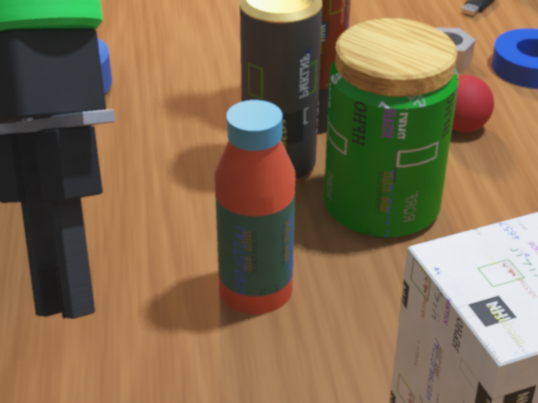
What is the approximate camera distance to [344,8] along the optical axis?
0.70m

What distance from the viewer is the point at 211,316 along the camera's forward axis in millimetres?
598

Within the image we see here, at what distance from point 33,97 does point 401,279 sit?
27.6 centimetres

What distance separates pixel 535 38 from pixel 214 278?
377 millimetres

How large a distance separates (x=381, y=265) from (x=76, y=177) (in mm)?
243

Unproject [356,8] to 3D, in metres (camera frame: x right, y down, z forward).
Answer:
(0.080, -0.177, 0.912)

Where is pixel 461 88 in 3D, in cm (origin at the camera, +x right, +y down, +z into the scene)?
(14.1, -8.3, 72.7)

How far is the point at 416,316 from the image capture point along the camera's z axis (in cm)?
41.9

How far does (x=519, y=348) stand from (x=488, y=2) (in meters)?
0.60

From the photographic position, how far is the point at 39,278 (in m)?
0.48

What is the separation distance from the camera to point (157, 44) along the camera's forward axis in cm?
85.9

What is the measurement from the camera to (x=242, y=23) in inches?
25.10

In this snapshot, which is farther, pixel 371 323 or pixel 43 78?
pixel 371 323

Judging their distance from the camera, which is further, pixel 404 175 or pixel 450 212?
pixel 450 212

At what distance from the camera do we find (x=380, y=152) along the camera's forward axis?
0.61 meters

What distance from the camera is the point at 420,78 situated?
22.80 inches

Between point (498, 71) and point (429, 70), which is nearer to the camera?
point (429, 70)
